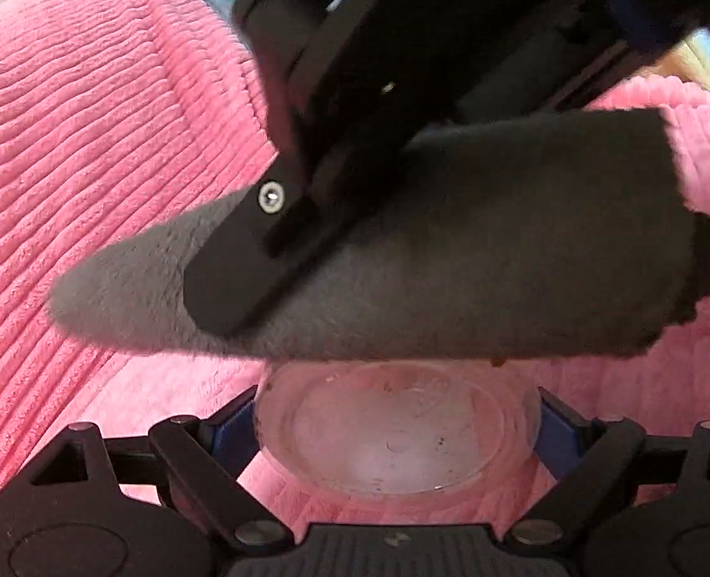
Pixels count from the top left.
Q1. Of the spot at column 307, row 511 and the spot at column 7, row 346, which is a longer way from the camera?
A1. Looks like the spot at column 7, row 346.

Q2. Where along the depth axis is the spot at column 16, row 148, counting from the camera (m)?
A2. Estimated at 0.356 m.

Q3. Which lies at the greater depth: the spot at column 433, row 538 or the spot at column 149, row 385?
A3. the spot at column 149, row 385

